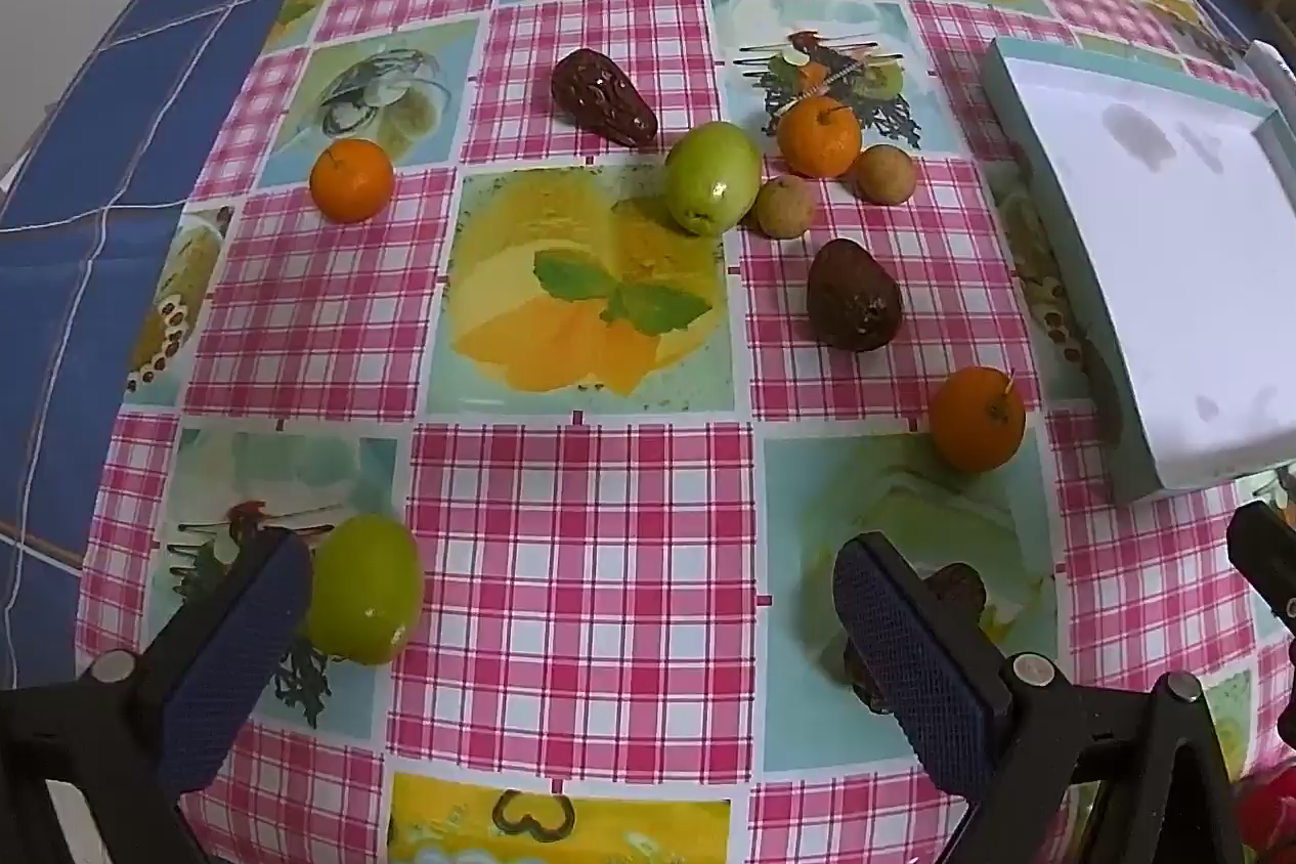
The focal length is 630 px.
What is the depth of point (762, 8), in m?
0.299
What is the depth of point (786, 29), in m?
0.293
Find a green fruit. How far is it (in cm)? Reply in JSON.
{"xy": [365, 567], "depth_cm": 17.8}
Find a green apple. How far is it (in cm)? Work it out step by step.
Location: (713, 170)
Edge pixels: (664, 178), (761, 178)
Size in the image = 761 - 664 = 97 px
Real size ≈ 3.7 cm
Distance = focal length * real size / size in the image = 630 * 3.7 / 97 = 24.0 cm
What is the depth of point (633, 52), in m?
0.301
